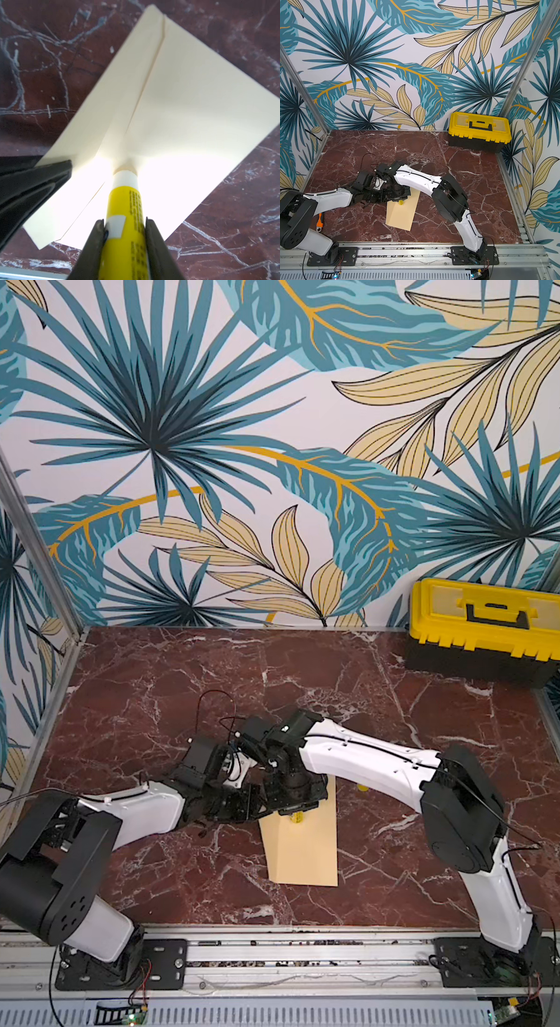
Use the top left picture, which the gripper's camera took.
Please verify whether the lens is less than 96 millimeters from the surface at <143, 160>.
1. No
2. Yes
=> 1
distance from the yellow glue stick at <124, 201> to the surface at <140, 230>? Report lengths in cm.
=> 1.9 centimeters
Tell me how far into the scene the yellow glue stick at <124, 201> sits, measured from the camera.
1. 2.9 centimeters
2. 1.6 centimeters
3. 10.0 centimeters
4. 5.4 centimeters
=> 3
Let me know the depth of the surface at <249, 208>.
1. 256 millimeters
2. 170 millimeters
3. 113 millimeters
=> 2
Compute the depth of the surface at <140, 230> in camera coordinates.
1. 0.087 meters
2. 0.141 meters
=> 1
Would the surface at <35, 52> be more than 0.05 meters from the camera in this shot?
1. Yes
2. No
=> 1
